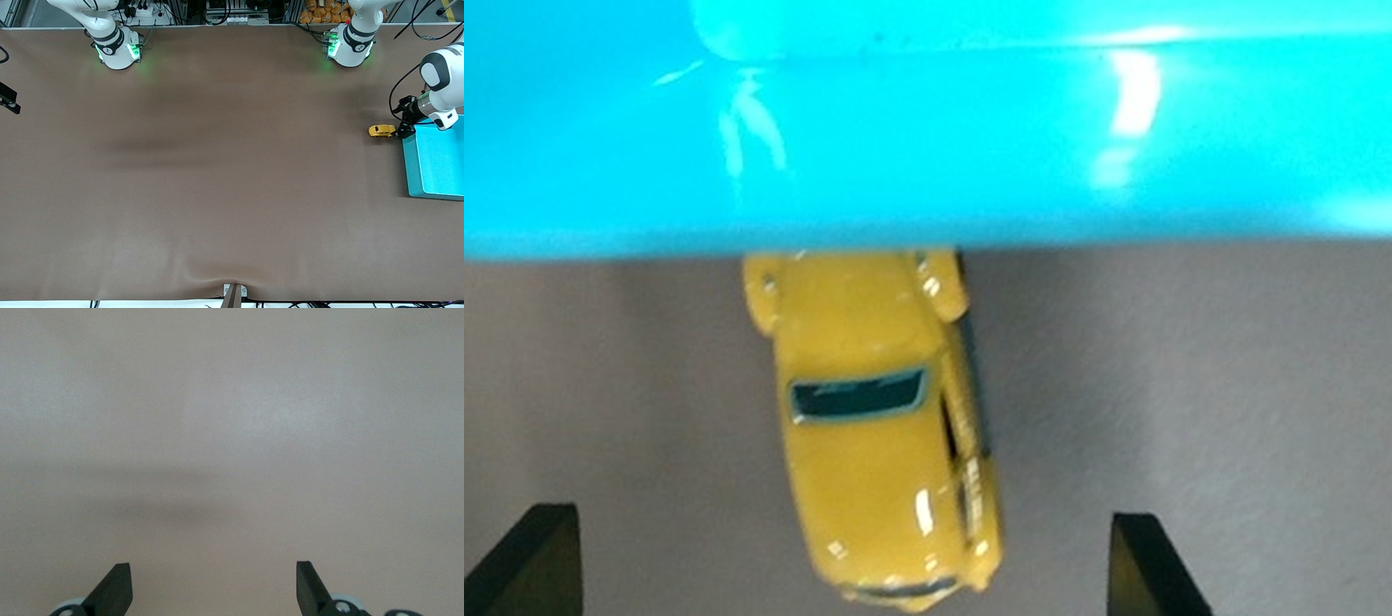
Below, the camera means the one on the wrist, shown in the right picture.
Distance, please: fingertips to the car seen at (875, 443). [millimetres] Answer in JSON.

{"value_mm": 30}

